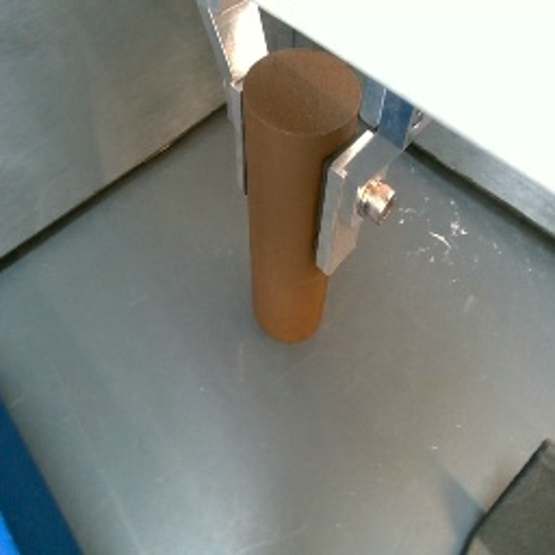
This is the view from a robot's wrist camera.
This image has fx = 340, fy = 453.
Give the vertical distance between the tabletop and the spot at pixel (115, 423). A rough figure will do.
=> 0 millimeters.
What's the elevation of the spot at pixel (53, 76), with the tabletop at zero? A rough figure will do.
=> 51 millimeters.
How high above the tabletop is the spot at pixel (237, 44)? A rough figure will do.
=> 99 millimeters.
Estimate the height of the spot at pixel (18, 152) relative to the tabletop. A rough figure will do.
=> 34 millimeters.
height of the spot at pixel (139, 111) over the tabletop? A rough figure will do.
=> 25 millimeters.
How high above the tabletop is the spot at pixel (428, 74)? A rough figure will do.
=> 126 millimeters.
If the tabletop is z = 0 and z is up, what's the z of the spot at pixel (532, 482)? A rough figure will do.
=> 29 millimeters.
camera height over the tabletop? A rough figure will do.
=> 163 millimeters.
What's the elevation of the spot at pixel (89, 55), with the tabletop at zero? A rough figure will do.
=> 52 millimeters.
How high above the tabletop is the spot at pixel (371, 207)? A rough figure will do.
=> 81 millimeters.
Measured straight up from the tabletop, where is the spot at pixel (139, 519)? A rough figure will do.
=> 0 millimeters.
